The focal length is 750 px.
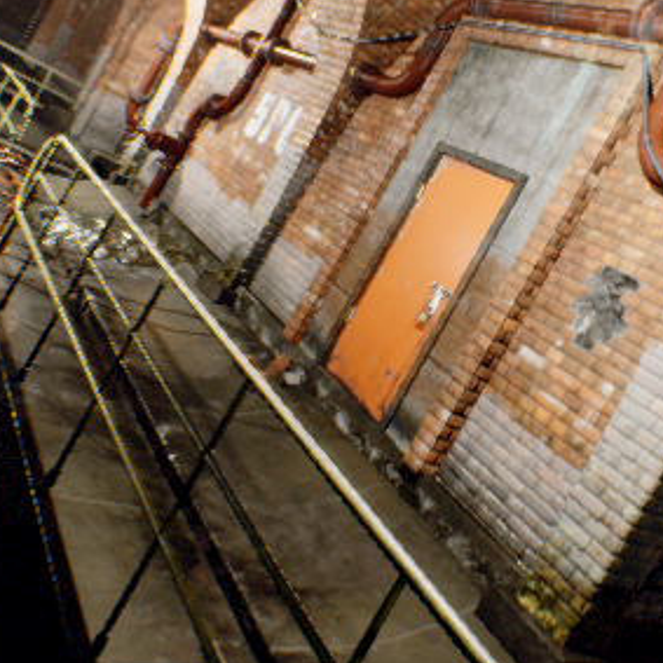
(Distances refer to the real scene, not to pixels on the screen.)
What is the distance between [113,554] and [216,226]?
5.93 m

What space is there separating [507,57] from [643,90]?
5.71 feet

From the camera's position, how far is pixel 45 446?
484 centimetres

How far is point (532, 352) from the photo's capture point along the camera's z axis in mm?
4937

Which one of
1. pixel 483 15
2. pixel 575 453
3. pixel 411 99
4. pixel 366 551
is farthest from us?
pixel 411 99

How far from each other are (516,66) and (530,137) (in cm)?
81

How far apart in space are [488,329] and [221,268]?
4223 mm

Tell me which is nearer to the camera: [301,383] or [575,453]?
[575,453]

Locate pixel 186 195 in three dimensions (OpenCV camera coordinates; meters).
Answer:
(-1.86, -1.89, 10.65)

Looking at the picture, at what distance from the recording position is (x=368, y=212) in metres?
6.83

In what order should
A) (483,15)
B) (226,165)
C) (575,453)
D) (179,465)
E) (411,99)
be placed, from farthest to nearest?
1. (226,165)
2. (411,99)
3. (483,15)
4. (179,465)
5. (575,453)

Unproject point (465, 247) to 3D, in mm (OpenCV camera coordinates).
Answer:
(1060, -669, 5732)

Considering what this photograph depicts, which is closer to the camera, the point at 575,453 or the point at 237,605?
the point at 237,605

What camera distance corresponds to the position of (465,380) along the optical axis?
5138 millimetres

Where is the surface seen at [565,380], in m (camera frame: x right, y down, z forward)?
(1.51, 0.31, 4.65)

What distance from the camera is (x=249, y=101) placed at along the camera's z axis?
399 inches

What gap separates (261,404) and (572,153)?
10.5ft

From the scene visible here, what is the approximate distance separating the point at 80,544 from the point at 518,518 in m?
2.40

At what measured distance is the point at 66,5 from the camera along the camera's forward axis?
73.7ft

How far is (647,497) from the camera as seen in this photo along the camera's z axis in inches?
149

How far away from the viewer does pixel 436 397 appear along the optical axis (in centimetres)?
543

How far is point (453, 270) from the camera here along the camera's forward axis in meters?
5.75

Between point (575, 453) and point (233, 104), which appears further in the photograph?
point (233, 104)
